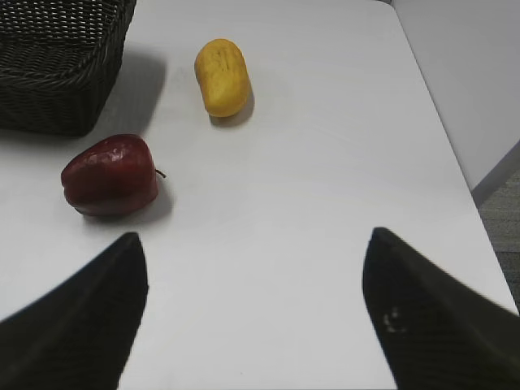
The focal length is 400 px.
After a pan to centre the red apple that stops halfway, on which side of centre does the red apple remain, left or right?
Left.
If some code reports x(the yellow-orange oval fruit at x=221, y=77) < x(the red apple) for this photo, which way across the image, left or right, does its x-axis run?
Left.
